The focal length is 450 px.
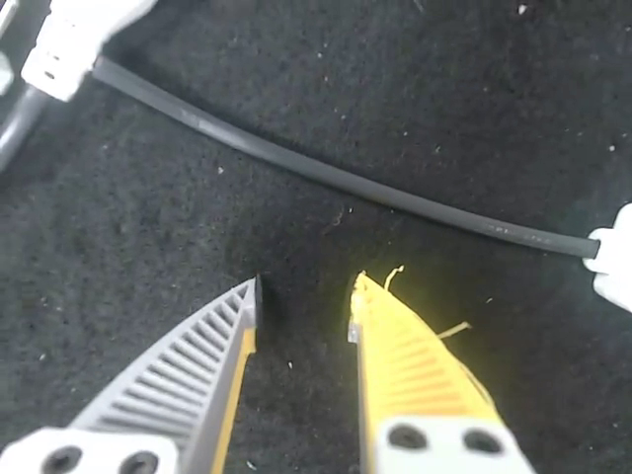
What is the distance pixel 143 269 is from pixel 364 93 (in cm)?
7.5

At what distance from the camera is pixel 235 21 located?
0.361 ft

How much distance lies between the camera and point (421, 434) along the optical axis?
0.075 meters

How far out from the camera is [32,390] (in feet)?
0.408

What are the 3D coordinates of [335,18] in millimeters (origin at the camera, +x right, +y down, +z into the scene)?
(8, -53, 112)

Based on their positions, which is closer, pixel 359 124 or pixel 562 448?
pixel 359 124

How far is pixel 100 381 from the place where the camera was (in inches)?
4.96

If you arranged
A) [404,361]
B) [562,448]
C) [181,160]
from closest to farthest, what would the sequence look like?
[404,361]
[181,160]
[562,448]

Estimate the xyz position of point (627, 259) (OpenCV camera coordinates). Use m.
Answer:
(0.086, 0.008, 0.120)

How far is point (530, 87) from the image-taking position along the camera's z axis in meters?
0.121

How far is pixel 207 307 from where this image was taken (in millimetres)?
108

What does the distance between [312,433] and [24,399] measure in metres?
0.082

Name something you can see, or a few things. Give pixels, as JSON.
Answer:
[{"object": "black cable", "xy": [326, 178]}]

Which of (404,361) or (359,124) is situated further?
(359,124)

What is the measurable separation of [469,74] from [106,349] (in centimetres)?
12.3

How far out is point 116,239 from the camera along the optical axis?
11.8 centimetres

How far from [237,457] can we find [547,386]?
99 millimetres

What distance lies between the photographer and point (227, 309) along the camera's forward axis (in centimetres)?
10.8
